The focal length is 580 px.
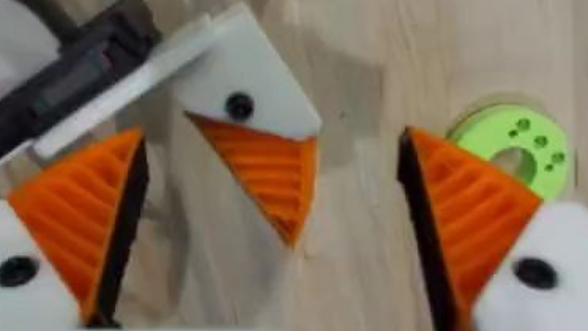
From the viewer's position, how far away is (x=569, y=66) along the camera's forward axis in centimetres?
40.9

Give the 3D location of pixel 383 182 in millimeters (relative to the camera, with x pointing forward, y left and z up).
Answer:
(425, -65, -11)

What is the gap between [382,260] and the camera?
44.9 centimetres

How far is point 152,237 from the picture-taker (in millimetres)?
420

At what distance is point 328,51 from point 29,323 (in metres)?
0.293

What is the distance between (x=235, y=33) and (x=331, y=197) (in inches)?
9.67

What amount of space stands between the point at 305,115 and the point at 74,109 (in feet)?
0.265

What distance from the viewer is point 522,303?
4.23 inches

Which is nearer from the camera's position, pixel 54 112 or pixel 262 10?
pixel 54 112

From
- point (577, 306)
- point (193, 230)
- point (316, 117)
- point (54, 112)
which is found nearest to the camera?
point (577, 306)

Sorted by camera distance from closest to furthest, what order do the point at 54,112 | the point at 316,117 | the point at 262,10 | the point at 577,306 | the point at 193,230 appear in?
the point at 577,306 < the point at 54,112 < the point at 316,117 < the point at 262,10 < the point at 193,230

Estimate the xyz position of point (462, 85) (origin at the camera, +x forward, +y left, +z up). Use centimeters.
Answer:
(40.5, -11.7, 5.6)

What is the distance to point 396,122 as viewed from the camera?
0.409 metres

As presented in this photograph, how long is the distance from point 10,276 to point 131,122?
255 mm

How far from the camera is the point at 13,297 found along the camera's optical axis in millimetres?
131

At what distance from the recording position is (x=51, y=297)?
131mm

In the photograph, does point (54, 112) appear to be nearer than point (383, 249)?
Yes

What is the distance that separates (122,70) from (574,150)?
14.25 inches

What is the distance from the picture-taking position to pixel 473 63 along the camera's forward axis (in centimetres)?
39.9

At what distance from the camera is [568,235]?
12.3 cm

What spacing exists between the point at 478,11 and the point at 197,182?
0.735 feet

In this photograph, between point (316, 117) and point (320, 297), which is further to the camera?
point (320, 297)

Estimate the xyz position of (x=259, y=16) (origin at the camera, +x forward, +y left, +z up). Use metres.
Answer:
(0.370, 0.023, 0.097)
